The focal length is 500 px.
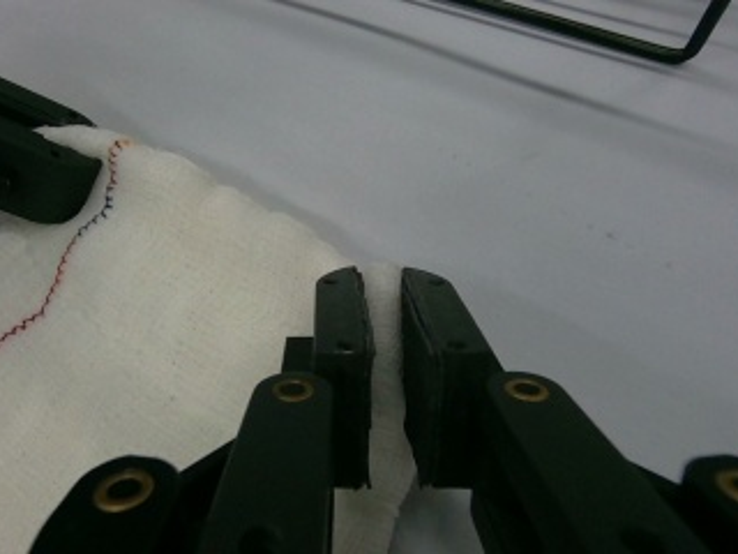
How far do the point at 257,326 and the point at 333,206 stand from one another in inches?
2.27

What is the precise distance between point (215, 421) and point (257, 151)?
0.096 metres

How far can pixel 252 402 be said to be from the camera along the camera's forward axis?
6.3 centimetres

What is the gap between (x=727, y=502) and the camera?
52 mm

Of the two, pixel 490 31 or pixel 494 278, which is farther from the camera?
pixel 490 31

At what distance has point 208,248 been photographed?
108mm

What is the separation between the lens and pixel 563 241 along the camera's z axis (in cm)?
13.3

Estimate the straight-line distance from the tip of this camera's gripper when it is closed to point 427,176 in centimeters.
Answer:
5.2

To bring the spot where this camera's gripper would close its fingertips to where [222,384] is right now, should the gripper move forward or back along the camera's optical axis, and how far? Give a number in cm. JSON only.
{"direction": "back", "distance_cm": 2.0}

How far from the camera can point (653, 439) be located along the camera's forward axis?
0.108 metres

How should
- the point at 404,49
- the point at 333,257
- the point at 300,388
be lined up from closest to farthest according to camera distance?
the point at 300,388 < the point at 333,257 < the point at 404,49

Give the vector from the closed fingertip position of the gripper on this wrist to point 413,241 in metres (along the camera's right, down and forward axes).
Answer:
(0.011, -0.016, 0.024)

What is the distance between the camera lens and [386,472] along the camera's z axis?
8.5cm

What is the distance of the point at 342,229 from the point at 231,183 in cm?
4.0

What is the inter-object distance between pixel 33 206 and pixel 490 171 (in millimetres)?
122

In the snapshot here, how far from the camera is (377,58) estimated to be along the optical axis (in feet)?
0.571

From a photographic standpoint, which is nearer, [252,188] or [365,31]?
[252,188]

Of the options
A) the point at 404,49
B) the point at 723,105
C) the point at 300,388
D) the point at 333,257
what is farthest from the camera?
the point at 404,49

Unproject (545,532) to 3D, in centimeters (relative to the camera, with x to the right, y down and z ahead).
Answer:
(1.8, 2.6, 5.2)

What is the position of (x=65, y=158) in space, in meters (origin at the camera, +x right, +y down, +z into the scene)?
(-0.076, -0.030, 0.120)

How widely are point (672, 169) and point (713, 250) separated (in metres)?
0.026

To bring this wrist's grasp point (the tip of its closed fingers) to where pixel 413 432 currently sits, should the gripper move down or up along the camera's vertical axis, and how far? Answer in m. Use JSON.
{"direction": "down", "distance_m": 0.019}

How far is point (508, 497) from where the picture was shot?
0.066m

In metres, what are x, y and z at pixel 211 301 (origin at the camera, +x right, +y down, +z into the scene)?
(-0.032, 0.005, 0.100)

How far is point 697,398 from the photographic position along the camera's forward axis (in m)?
0.112

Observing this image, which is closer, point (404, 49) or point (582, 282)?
point (582, 282)

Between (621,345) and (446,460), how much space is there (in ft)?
0.214
